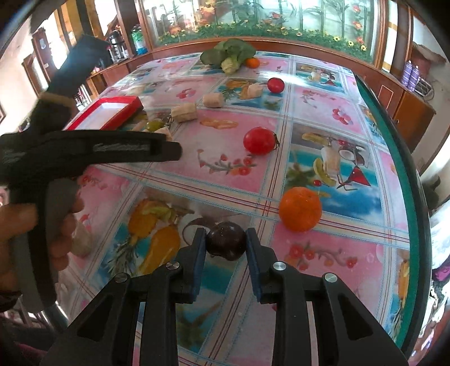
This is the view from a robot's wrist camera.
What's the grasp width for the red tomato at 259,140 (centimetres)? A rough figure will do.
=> From the image, the width of the red tomato at 259,140 is estimated at 4 cm.
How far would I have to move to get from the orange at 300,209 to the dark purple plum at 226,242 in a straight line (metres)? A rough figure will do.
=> Going straight from the orange at 300,209 to the dark purple plum at 226,242 covers 0.06 m.
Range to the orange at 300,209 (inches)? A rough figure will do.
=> The orange at 300,209 appears at a camera distance of 5 in.
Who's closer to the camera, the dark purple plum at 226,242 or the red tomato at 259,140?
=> Looking at the dark purple plum at 226,242 and the red tomato at 259,140, what sits nearer the lens is the dark purple plum.
